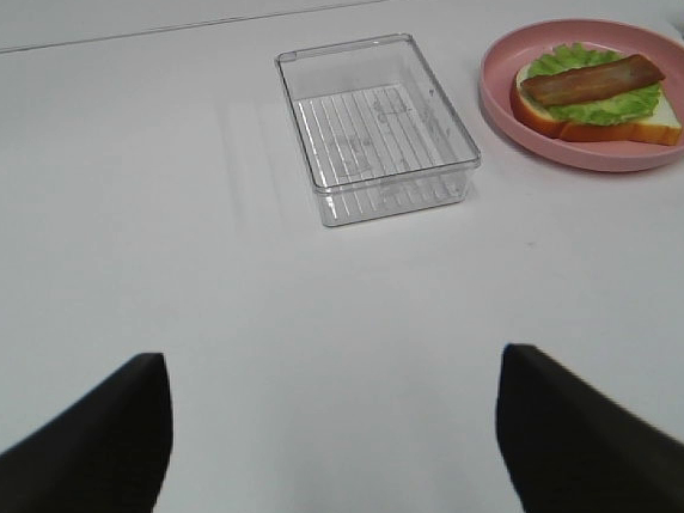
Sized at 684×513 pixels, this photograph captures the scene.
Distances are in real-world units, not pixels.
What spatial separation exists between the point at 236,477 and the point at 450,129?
318 millimetres

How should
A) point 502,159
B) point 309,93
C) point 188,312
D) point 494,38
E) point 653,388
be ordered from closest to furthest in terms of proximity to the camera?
point 653,388 < point 188,312 < point 502,159 < point 309,93 < point 494,38

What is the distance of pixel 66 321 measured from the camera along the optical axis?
16.73 inches

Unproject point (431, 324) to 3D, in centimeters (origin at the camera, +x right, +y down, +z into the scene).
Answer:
(6.3, 4.8, 41.9)

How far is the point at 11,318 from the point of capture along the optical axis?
427 millimetres

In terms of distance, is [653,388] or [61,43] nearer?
[653,388]

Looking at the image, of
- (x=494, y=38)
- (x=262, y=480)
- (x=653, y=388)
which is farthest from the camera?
(x=494, y=38)

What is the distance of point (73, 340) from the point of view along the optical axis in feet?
1.362

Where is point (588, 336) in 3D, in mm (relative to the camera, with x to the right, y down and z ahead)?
(168, 54, 412)

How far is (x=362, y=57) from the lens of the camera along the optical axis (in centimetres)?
57.0

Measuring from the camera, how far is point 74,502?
0.079 m

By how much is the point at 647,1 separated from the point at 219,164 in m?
0.535

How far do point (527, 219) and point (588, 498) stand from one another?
0.415m

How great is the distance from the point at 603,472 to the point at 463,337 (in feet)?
1.098

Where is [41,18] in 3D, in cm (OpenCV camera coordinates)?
(-35.7, -28.2, 68.9)

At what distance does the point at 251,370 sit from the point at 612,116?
37.3cm

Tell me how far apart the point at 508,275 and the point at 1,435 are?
1.176ft

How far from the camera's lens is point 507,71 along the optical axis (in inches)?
23.37

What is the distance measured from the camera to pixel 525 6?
2.251ft

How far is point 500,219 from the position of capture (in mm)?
481

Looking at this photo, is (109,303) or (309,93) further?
(309,93)

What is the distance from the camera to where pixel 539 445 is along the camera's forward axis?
103 mm
